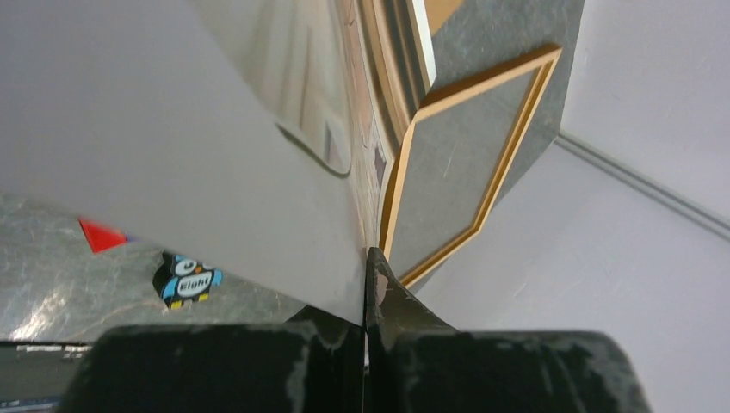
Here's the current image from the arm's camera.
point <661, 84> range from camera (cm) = 61.3
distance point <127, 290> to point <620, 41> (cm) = 76.0
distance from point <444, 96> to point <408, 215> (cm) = 21.9
